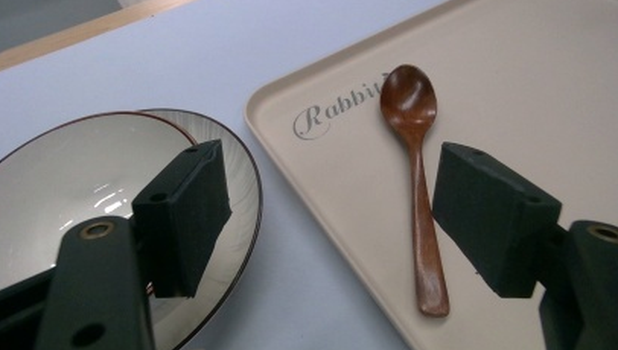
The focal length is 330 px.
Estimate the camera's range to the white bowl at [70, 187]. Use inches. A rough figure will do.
7 in
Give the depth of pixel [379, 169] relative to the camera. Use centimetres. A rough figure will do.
23 cm
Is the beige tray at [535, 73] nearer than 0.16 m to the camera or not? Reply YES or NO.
NO
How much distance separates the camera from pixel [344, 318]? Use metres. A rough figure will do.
0.18 m
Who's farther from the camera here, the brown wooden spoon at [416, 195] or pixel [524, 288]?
the brown wooden spoon at [416, 195]
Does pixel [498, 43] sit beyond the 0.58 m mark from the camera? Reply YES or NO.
NO
